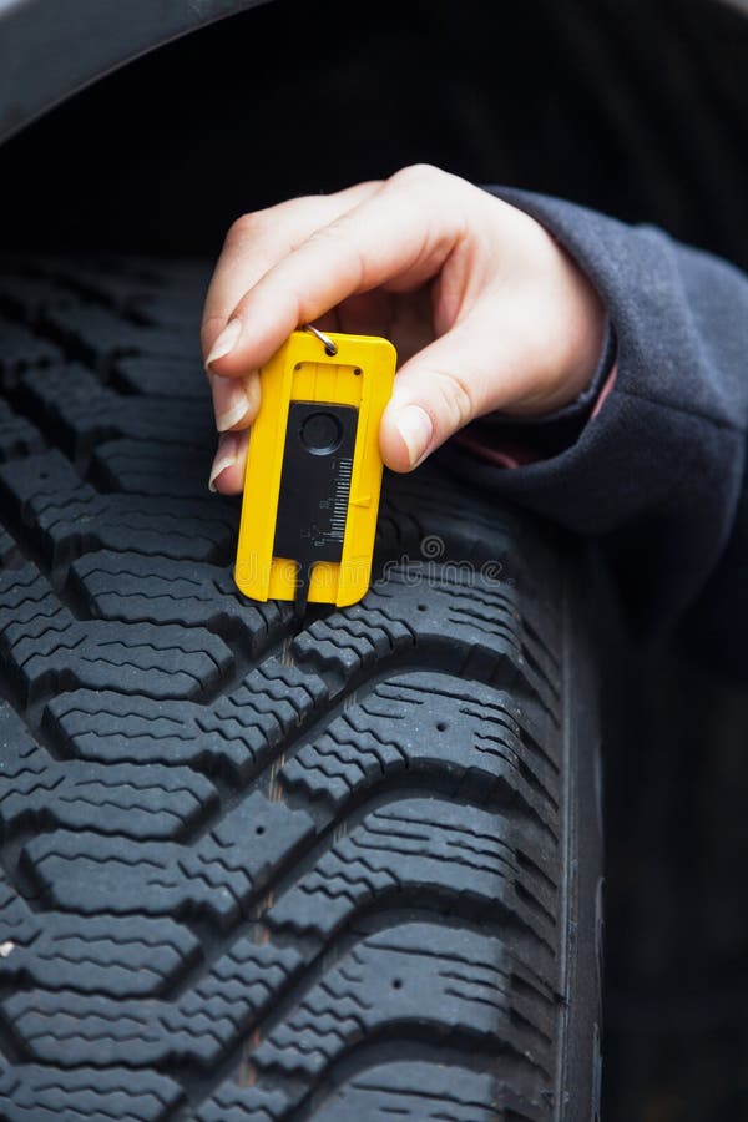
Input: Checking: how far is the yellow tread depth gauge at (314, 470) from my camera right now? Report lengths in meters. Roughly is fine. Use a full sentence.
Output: As far as I can tell, the yellow tread depth gauge at (314, 470) is 0.44 m from the camera.
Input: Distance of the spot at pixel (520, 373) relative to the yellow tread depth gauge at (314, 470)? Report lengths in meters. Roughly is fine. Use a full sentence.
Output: The spot at pixel (520, 373) lies at a distance from the yellow tread depth gauge at (314, 470) of about 0.07 m.
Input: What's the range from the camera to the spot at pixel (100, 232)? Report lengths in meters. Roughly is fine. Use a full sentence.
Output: The spot at pixel (100, 232) appears at a camera distance of 0.63 m.
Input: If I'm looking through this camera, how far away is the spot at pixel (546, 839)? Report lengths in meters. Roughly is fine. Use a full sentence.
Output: The distance between the lens and the spot at pixel (546, 839) is 0.44 m.
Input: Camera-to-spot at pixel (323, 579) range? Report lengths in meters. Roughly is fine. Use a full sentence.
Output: Seen from the camera, the spot at pixel (323, 579) lies at a depth of 0.45 m.
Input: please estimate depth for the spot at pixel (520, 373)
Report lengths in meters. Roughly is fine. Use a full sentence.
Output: From the viewpoint of this photo, the spot at pixel (520, 373) is 0.48 m away.
